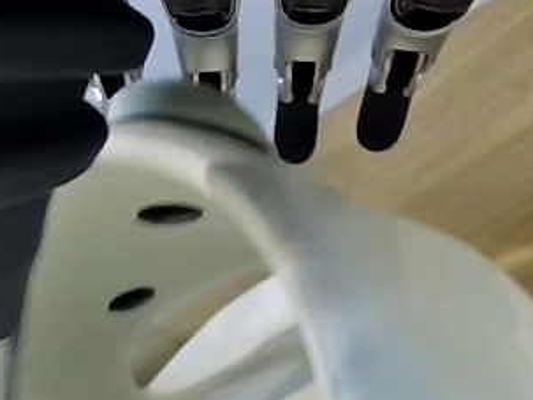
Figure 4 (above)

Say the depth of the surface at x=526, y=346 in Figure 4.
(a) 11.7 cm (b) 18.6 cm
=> a
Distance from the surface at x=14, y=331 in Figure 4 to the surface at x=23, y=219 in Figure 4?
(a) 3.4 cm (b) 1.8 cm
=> b
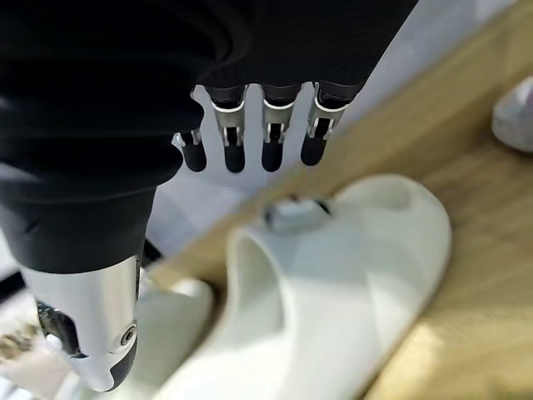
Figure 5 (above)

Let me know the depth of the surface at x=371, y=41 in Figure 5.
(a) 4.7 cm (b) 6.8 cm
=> b
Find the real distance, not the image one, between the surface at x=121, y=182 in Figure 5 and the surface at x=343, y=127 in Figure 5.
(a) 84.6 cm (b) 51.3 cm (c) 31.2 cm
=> c
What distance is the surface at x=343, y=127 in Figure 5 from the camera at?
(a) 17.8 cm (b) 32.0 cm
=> b
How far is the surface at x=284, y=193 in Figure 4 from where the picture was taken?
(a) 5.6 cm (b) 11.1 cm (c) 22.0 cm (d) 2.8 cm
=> b
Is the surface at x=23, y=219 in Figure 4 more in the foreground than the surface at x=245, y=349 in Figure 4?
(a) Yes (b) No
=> a
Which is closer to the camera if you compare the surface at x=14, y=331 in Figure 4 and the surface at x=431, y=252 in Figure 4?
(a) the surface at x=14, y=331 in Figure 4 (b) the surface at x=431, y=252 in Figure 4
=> a
